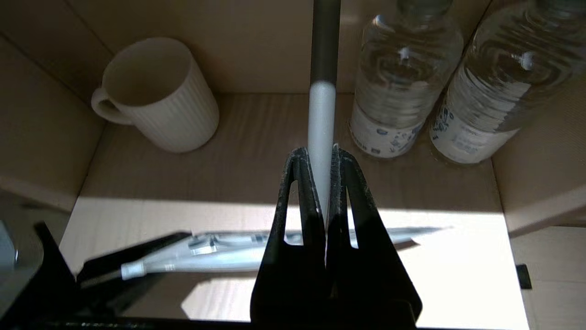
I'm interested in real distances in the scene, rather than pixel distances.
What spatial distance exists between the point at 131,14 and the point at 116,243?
0.834 feet

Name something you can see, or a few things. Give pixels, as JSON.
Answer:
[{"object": "cream ribbed mug", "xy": [158, 96]}, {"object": "toothbrush", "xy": [321, 114]}, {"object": "bag", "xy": [237, 248]}]

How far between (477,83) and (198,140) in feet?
0.95

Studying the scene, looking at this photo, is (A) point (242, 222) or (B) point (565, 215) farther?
(A) point (242, 222)

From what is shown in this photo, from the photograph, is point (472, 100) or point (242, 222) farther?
point (242, 222)

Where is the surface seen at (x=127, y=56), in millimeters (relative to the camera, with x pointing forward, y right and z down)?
(325, -182, -123)

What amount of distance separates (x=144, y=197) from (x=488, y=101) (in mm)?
369

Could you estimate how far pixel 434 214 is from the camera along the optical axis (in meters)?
0.29

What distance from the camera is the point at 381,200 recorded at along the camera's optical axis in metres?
0.31

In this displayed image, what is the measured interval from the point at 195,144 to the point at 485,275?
331 mm

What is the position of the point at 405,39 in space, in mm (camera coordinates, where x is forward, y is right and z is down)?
(194, 75, -85)

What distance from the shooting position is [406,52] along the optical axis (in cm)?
19.7

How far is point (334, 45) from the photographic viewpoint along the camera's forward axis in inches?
4.26

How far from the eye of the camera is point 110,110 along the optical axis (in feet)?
1.07

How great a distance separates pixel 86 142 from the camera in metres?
0.37

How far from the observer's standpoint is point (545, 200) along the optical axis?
0.774ft

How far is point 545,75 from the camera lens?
18.6cm
